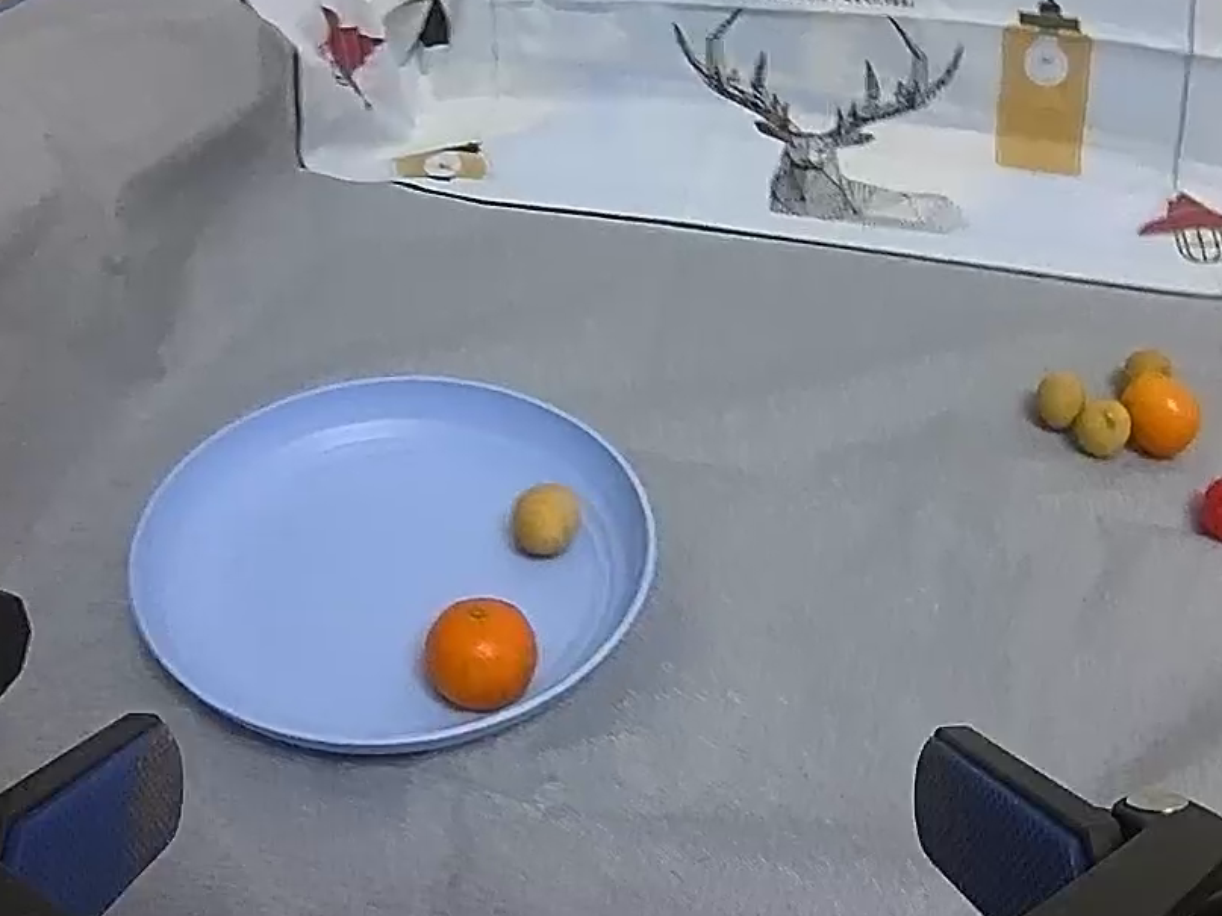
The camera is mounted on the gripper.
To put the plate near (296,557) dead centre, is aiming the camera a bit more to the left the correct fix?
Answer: yes
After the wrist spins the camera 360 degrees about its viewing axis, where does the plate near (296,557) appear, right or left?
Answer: left
